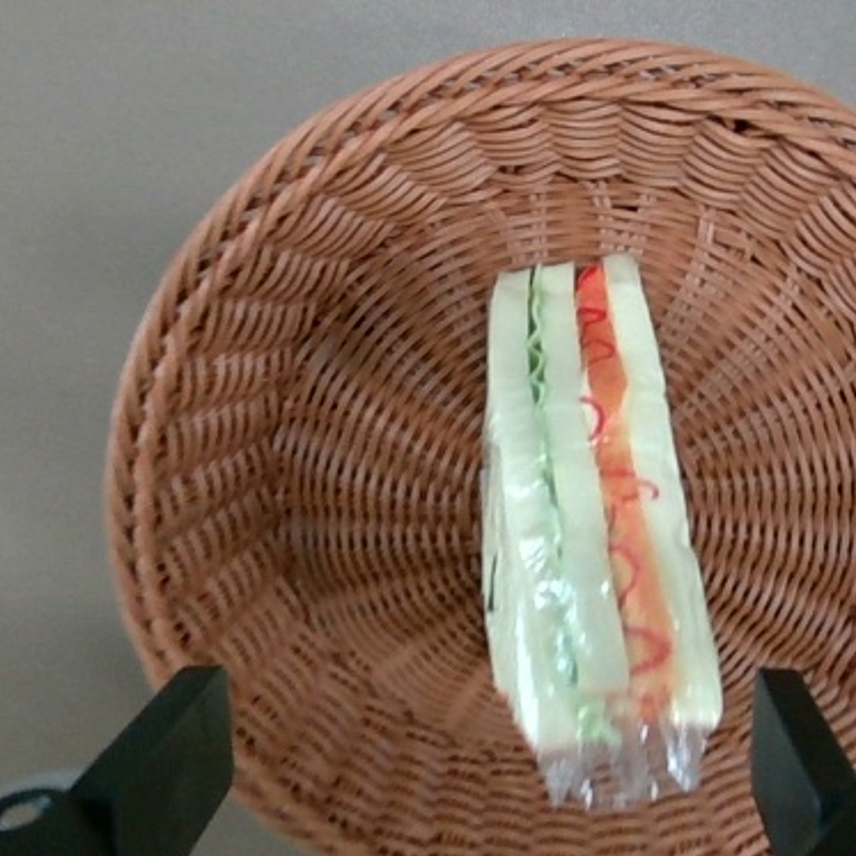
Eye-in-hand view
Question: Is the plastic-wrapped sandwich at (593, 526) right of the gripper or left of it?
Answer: right

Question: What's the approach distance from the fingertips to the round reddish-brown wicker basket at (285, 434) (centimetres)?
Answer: 15.6

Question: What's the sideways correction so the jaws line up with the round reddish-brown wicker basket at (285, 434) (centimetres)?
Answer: left by 8.5

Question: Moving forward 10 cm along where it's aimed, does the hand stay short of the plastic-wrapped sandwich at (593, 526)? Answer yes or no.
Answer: No.

